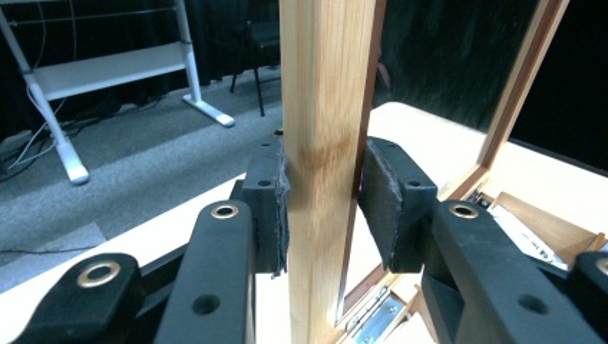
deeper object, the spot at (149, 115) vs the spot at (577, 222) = The spot at (149, 115)
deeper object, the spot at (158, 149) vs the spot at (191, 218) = The spot at (158, 149)
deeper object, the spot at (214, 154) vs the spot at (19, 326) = The spot at (214, 154)
